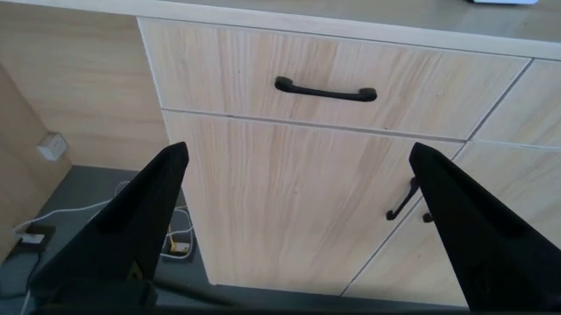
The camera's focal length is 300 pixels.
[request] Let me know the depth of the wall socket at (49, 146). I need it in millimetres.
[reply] 1141 millimetres
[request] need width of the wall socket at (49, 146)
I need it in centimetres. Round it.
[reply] 10 centimetres
